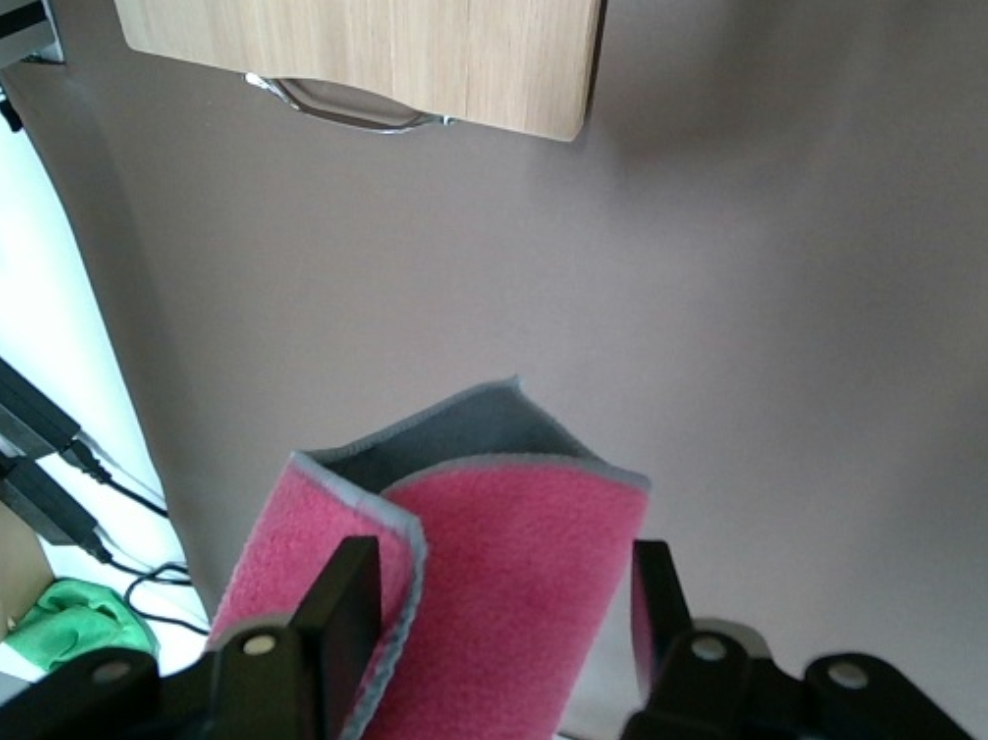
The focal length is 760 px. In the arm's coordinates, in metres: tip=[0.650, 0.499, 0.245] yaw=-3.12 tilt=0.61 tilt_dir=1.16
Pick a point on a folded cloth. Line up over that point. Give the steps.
Folded cloth: at (497, 595)
Going straight down, the gripper lands at: (508, 578)
Gap right in the image ≈ -0.001 m
Gap up in the image ≈ 0.000 m
Image right, in the arm's axes = (cos(yaw), sin(yaw)) = (cos(-3.12), sin(-3.12)) = (-1.000, -0.022)
Image up, in the arm's axes = (-sin(yaw), cos(yaw)) = (0.022, -1.000)
Move = gap right × image right + gap up × image up = -0.001 × (-1.000, -0.022) + 0.000 × (0.022, -1.000) = (0.001, 0.000) m
Target = tip + move = (0.650, 0.499) + (0.001, 0.000) = (0.651, 0.499) m
Distance to move = √(0.001² + 0.000²) = 0.001 m
Lined up to begin with (within 0.02 m)? 0.001 < 0.02, so yes
